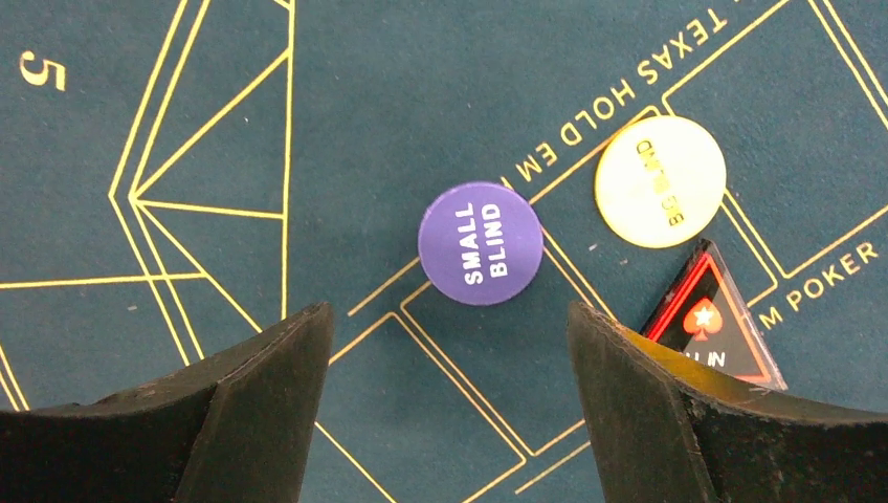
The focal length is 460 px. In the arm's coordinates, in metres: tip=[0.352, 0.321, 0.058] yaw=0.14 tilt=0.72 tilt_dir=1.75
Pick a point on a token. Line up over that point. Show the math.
Token: pixel (479, 240)
Where the gripper would land: (450, 314)
Offset right in the picture ≈ 0.011 m
Offset up in the picture ≈ 0.030 m
Picture right, in the arm's axes = (cos(yaw), sin(yaw)) = (cos(0.14), sin(0.14)) = (0.990, 0.140)
Picture up, in the arm's axes = (-sin(yaw), cos(yaw)) = (-0.140, 0.990)
Move = offset right × picture right + offset up × picture up = 0.011 × (0.990, 0.140) + 0.030 × (-0.140, 0.990) = (0.007, 0.031) m
New position = tip + move = (0.352, 0.321) + (0.007, 0.031) = (0.359, 0.352) m
Length of the move = √(0.007² + 0.031²) = 0.032 m
Lined up to begin with (within 0.02 m)? 0.032 ≥ 0.02, so no
